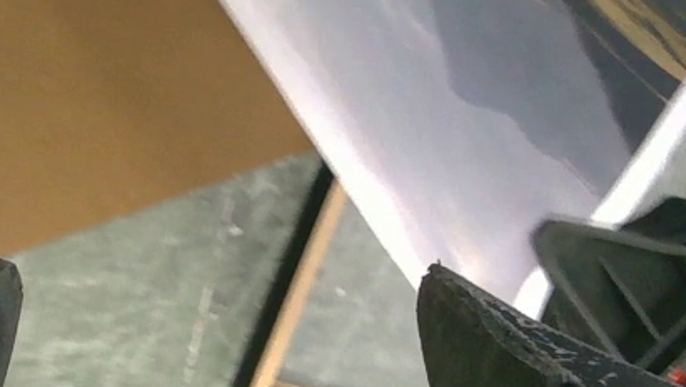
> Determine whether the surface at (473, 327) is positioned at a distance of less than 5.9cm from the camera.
no
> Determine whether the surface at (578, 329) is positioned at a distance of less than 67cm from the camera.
yes
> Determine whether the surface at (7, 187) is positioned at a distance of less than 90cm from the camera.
yes
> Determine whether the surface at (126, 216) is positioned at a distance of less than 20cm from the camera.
no
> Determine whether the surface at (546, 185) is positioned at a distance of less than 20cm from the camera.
no
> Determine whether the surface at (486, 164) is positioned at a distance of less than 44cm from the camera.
yes
